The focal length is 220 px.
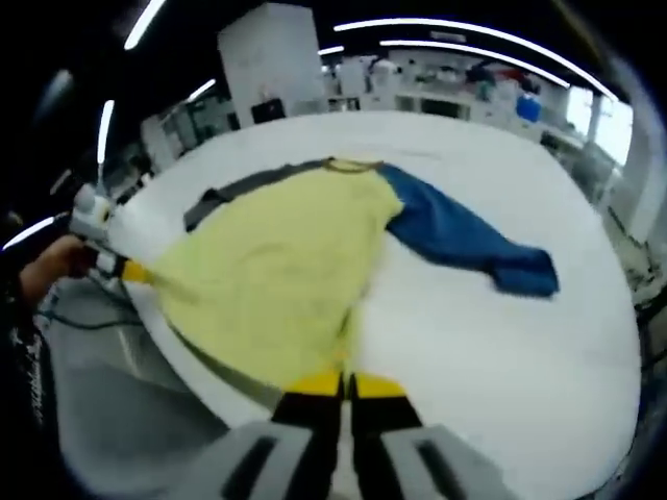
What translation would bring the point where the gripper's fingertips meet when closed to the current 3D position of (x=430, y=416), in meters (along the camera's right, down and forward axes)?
(0.059, 0.063, 0.006)

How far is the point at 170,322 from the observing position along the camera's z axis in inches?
8.54

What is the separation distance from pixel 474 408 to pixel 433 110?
129.50 inches

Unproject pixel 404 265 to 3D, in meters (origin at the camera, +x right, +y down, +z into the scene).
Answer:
(0.070, -0.002, 0.236)

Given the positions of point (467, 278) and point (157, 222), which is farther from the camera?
point (157, 222)

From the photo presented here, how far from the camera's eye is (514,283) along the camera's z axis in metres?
0.188

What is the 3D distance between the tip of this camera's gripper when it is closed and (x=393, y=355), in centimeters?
6.0

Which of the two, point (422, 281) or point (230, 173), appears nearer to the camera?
point (422, 281)

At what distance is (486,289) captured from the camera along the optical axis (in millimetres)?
199

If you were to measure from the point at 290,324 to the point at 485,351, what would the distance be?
0.182 meters

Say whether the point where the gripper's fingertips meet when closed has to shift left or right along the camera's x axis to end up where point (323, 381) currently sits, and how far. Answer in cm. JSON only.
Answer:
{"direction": "left", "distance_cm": 2.0}

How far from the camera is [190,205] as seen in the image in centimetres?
46.2

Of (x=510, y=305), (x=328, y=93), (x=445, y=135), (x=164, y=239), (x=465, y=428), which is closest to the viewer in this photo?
(x=465, y=428)

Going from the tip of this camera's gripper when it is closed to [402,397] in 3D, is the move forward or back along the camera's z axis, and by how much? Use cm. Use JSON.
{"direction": "back", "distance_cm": 4.8}

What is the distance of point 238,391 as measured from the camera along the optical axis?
6.48 inches

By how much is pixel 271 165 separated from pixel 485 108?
7.034 ft

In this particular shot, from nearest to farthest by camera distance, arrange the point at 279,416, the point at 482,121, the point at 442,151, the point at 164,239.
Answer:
the point at 279,416
the point at 164,239
the point at 442,151
the point at 482,121

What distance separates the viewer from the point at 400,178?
0.355 meters

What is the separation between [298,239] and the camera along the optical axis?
277 millimetres

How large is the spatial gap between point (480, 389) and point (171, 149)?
18.879ft

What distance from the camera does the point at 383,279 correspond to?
0.747 feet

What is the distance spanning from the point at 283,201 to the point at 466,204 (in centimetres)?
30.0

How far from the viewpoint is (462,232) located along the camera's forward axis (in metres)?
0.253

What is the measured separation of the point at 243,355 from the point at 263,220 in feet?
0.712

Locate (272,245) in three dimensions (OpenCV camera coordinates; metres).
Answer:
(-0.089, -0.028, 0.272)

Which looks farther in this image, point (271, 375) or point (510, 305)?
point (510, 305)

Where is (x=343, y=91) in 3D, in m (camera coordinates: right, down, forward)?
(0.018, -1.858, 1.753)
